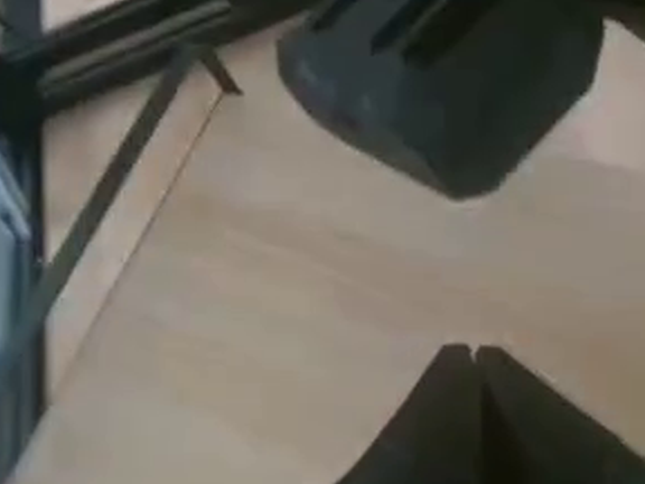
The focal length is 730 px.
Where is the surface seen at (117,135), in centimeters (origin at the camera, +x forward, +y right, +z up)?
(57.9, -15.3, 8.0)

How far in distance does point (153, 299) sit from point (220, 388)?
0.052m

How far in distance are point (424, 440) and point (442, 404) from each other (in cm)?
1.0

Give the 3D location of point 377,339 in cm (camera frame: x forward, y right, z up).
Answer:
(25.7, 2.0, -3.5)

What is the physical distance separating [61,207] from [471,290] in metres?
0.396

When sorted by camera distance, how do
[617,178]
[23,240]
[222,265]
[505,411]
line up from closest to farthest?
[505,411], [617,178], [222,265], [23,240]

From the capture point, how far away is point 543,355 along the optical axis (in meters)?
0.234

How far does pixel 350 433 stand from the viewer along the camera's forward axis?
24.5 cm

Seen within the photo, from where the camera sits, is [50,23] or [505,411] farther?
[50,23]

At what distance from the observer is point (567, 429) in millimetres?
74

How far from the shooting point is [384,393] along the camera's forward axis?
0.811 ft

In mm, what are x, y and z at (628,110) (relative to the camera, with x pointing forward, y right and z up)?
(434, 190, 81)

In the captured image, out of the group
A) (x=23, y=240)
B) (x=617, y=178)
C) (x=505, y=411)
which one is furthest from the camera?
(x=23, y=240)

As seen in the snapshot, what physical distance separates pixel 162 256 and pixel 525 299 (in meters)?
0.150

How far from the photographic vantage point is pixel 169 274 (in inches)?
11.94

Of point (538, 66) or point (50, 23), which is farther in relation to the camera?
point (50, 23)

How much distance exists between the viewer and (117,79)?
1.947ft

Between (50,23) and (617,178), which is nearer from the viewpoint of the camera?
(617,178)

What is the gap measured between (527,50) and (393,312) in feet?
0.556

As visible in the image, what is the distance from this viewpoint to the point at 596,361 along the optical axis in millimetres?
226

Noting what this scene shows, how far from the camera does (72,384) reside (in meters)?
0.295

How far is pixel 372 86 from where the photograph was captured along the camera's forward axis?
0.103 m

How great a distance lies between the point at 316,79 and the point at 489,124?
0.029 meters
